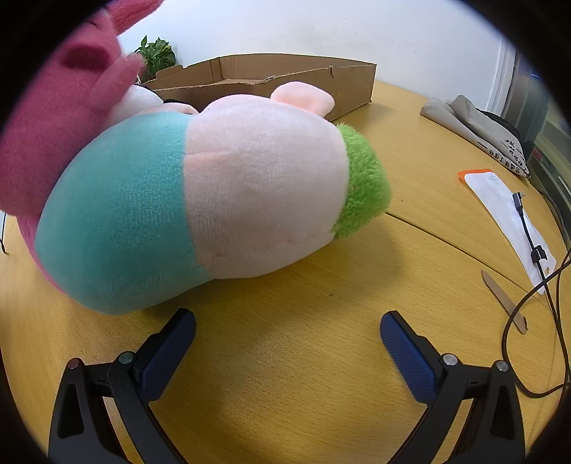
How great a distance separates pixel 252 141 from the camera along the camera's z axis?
7.3cm

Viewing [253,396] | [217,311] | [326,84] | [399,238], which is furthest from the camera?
[326,84]

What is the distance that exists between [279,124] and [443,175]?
24.0cm

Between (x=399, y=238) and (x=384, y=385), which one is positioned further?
(x=399, y=238)

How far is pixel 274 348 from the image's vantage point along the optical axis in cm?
10.6

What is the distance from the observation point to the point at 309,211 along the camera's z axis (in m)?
0.089

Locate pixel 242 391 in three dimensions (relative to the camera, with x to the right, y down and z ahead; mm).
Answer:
(-22, 74, 92)

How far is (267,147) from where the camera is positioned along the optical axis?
7.4 cm

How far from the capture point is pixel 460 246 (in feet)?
0.476

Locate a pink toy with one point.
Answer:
[53, 121]

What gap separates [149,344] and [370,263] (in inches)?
5.25

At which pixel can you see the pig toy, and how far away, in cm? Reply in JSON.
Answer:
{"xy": [214, 199], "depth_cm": 7.3}

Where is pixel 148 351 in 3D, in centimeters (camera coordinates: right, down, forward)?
(-5.4, 4.2, 6.6)

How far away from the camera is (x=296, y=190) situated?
81 mm

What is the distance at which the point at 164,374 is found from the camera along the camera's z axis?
6.8cm

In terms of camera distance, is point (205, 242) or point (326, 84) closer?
point (205, 242)

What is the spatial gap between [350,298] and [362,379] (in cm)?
4.9

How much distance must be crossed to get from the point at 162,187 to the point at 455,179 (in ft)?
0.991

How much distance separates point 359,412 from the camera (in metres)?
0.083
